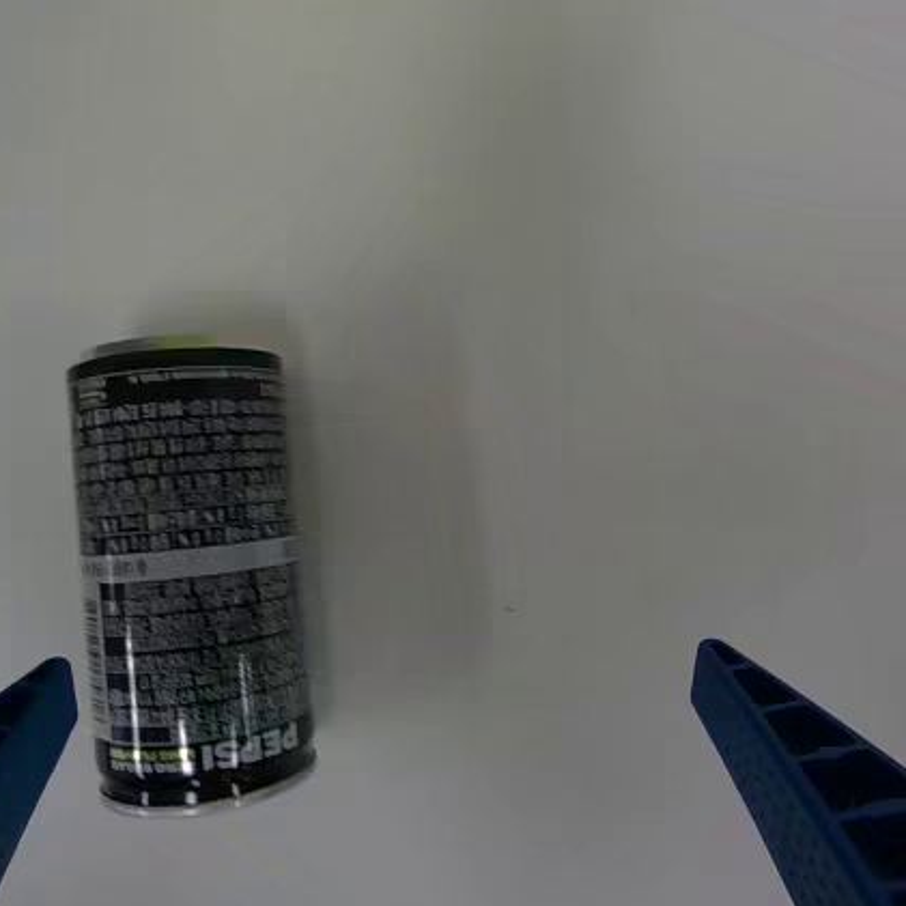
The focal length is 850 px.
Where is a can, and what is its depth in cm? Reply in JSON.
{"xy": [190, 573], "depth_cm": 18.3}
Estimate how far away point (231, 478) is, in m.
0.189
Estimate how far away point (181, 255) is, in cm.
24.0
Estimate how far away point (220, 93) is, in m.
0.240
